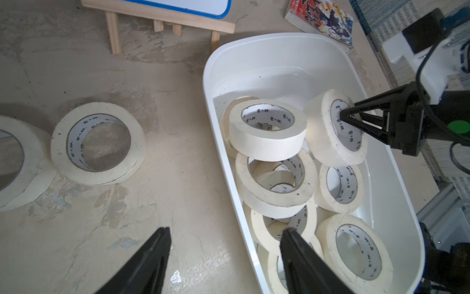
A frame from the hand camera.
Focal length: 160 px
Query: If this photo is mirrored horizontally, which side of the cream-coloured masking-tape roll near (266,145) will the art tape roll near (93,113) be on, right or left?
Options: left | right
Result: right
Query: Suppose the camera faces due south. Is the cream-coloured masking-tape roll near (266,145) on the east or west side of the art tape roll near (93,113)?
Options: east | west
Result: west
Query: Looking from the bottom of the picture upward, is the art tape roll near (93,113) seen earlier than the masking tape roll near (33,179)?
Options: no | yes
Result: no
